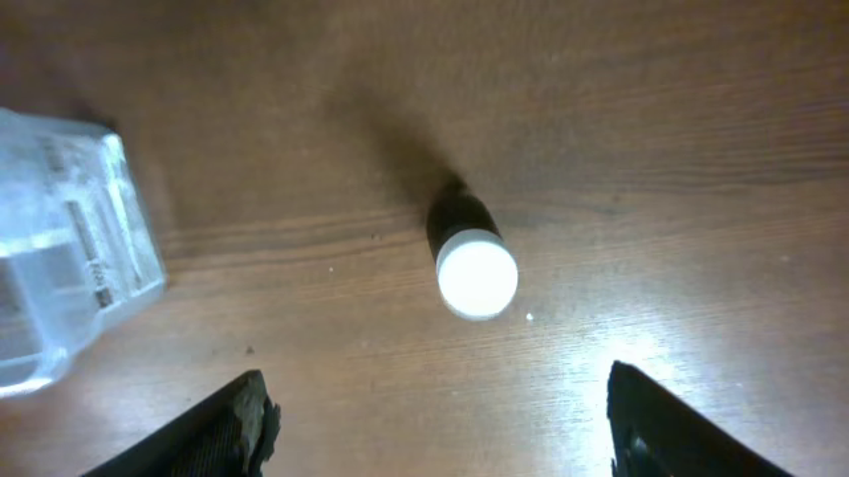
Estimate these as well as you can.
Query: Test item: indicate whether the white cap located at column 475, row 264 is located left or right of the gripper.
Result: It's right for the white cap located at column 475, row 264.
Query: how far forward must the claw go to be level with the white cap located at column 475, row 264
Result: Estimated 0.069 meters.
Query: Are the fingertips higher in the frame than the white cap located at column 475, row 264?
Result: No.
